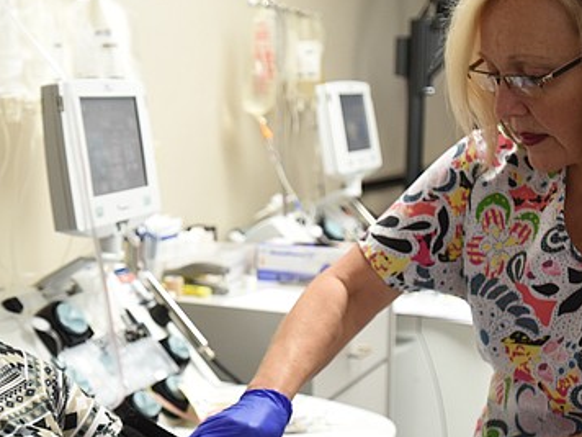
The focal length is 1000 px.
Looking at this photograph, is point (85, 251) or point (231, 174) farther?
point (231, 174)

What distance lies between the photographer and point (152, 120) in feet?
8.62

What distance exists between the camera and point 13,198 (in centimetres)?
211

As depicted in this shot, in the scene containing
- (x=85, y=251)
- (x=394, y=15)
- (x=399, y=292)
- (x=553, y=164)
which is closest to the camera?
(x=553, y=164)

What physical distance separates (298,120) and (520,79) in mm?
2095

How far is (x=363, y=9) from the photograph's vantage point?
416cm

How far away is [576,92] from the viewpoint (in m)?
1.22

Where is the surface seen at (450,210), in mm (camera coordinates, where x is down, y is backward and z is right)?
(-11, -1451, 225)

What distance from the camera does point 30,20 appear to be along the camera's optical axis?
6.22 feet

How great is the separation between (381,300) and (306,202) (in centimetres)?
198

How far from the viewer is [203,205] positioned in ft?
9.58

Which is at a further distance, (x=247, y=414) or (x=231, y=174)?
(x=231, y=174)

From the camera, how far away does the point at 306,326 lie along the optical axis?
4.91ft

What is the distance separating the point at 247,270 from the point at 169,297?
2.11ft

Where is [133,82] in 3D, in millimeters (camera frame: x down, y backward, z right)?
(-278, -2051, -325)

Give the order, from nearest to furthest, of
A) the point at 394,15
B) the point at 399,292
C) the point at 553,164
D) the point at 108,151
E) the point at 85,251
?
the point at 553,164, the point at 399,292, the point at 108,151, the point at 85,251, the point at 394,15

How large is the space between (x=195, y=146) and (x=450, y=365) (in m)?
0.94

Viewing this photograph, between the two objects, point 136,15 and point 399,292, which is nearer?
point 399,292

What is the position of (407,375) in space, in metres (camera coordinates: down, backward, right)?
(0.45, -2.86, 0.33)

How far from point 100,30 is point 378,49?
247cm

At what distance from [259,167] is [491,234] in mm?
1907

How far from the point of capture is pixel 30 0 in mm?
1896

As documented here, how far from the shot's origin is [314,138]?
3.48 metres
